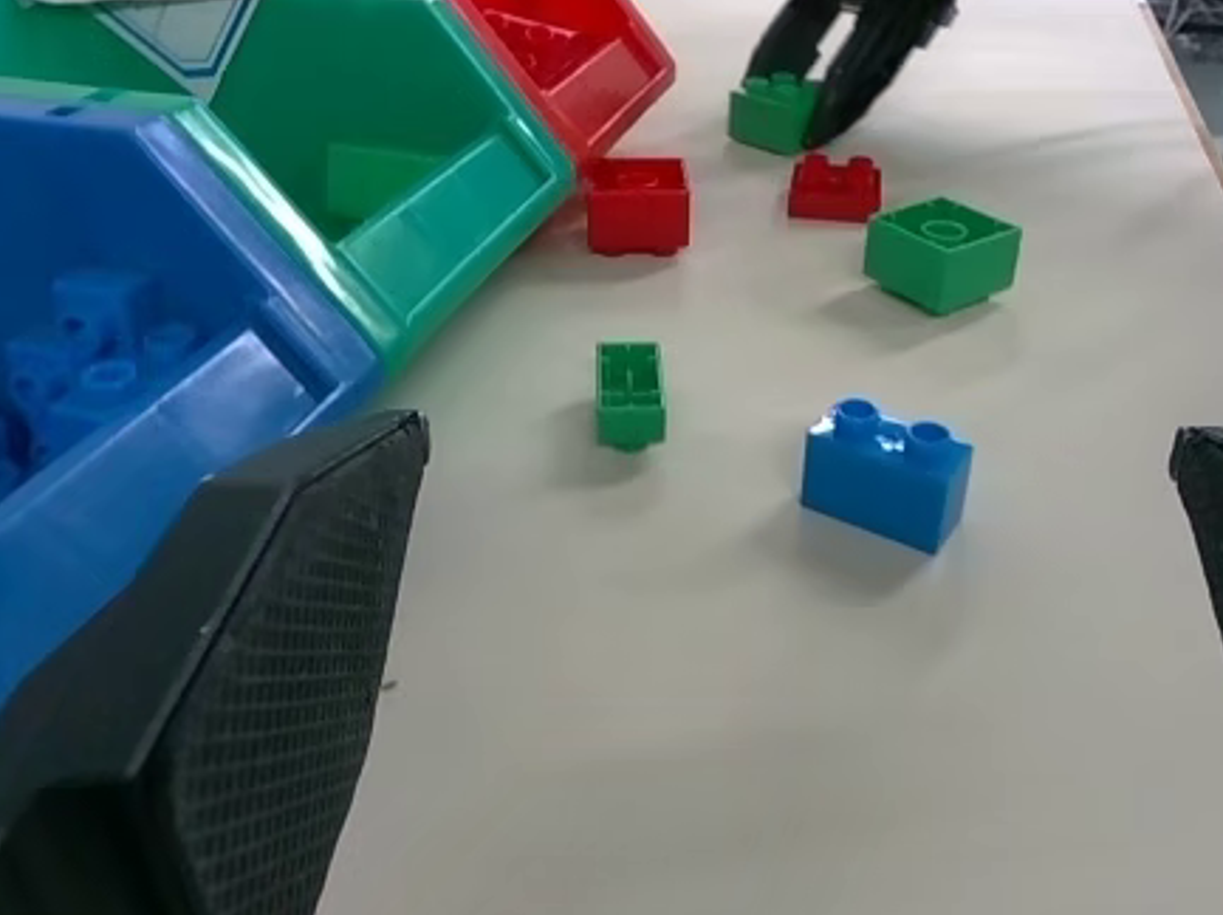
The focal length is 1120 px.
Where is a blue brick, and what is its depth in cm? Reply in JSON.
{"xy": [888, 478], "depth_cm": 23.4}
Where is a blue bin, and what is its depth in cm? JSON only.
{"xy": [105, 227], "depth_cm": 22.0}
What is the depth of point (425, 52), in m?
0.328
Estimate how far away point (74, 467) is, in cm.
16.4
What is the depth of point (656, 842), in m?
0.167
